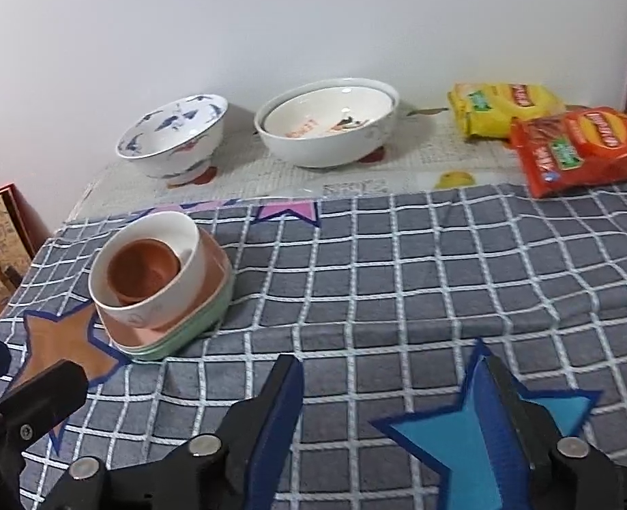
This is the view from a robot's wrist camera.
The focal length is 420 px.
Checking the point at (564, 167) against the point at (355, 405), the one with less depth is the point at (355, 405).
The depth of the point at (356, 32) is 56.8 cm.
The image puts the point at (552, 479) at a depth of 6.1 cm.
The point at (564, 167) and the point at (356, 32) sit about 36.4 cm from each other.
Between the point at (420, 91) and the point at (413, 360), the more distant from the lens is the point at (420, 91).
